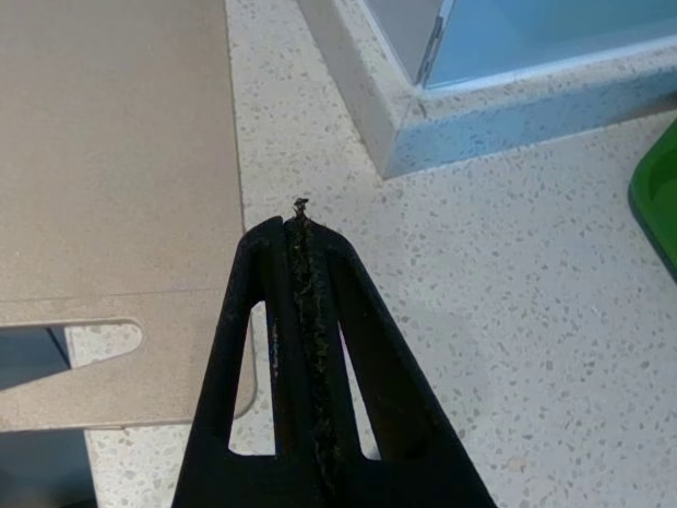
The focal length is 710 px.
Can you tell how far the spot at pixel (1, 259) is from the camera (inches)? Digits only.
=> 11.9
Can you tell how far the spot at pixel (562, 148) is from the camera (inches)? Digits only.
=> 14.8
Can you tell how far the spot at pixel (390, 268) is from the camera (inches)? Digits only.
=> 12.9
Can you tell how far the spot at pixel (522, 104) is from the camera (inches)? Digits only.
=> 13.5
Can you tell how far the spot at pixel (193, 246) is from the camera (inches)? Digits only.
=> 12.5
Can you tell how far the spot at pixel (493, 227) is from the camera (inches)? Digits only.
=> 13.6
